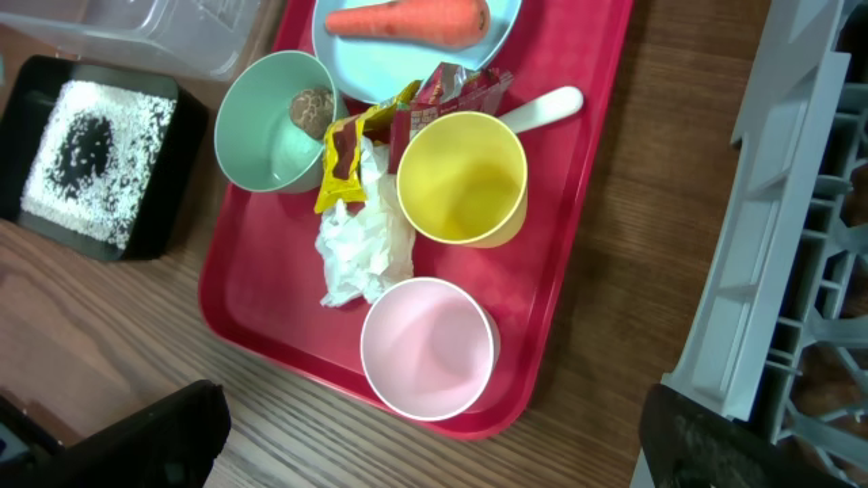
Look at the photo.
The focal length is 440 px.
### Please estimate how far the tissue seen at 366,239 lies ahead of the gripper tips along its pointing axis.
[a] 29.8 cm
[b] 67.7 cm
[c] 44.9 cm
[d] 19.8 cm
d

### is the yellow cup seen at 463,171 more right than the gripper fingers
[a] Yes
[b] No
a

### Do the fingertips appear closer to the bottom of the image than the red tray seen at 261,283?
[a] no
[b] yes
b

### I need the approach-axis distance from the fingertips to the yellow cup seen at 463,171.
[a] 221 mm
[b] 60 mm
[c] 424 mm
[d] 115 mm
a

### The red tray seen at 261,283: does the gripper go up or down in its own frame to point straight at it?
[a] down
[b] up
a

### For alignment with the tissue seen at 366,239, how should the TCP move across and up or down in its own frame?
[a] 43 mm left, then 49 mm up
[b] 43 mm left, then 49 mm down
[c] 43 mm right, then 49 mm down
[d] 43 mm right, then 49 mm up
b

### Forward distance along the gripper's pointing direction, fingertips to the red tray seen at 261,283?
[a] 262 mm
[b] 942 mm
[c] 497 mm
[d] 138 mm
a

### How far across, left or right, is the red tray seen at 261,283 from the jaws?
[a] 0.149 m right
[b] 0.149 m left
b

